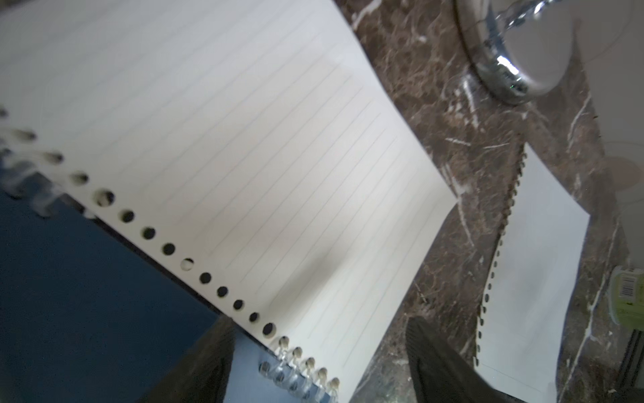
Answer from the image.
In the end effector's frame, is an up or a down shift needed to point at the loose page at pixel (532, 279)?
down
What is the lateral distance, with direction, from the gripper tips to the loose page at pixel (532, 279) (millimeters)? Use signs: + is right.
207
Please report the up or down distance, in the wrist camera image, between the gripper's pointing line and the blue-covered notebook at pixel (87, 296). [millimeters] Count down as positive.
-18
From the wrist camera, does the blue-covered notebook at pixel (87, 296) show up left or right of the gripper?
left
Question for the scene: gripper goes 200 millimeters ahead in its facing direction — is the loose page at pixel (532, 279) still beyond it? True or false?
false
